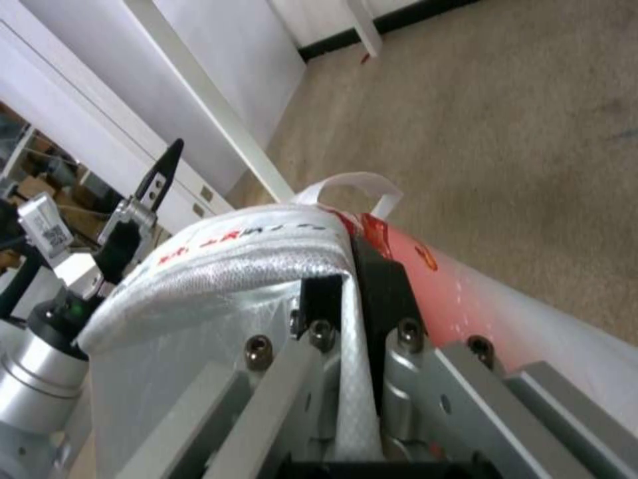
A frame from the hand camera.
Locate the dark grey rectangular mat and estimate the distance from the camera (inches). not visible
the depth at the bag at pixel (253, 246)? 5.3in
